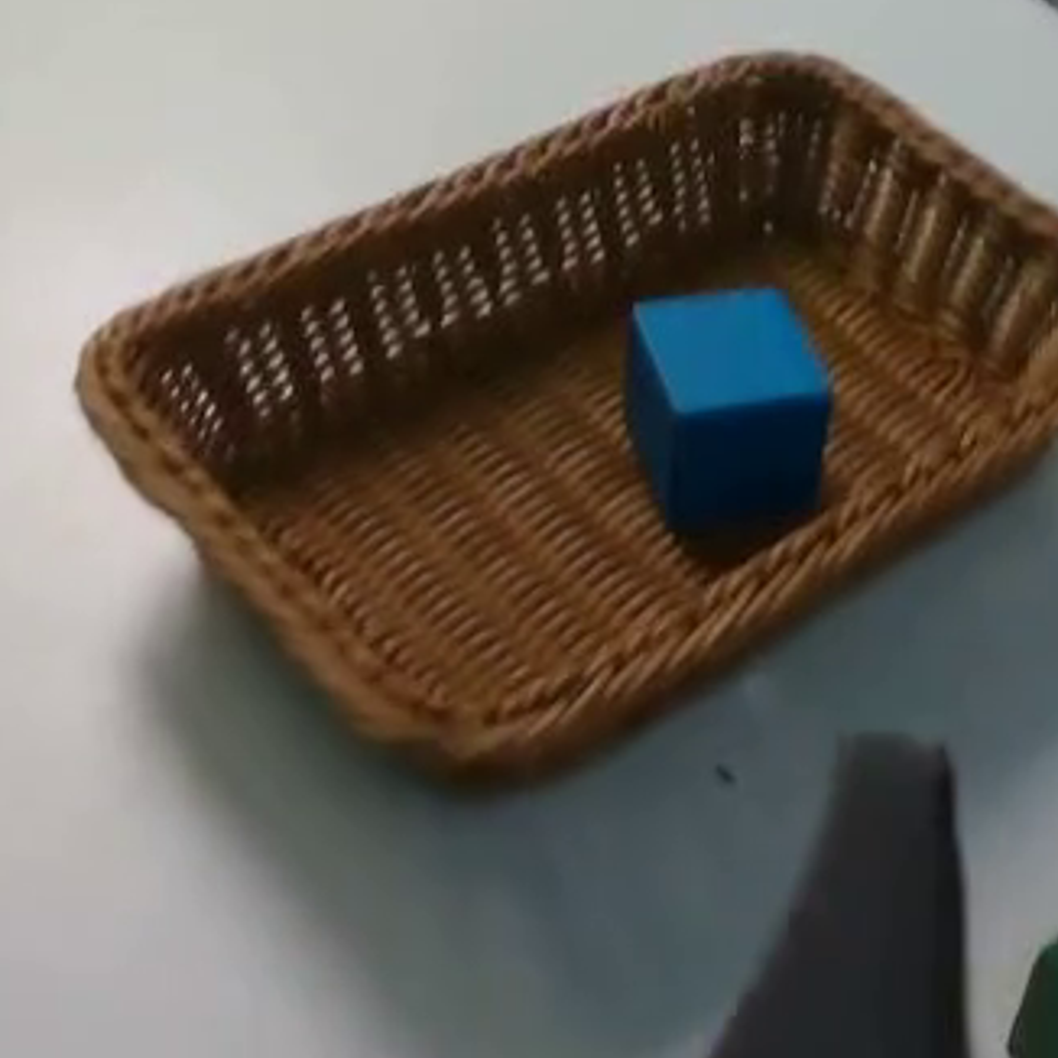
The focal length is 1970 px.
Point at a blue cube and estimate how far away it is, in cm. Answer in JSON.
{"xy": [728, 387], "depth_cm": 58.2}
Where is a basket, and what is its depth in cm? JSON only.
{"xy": [374, 410], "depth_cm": 63.4}
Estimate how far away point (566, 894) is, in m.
0.525
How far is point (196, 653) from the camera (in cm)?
56.9
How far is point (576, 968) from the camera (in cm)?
51.0
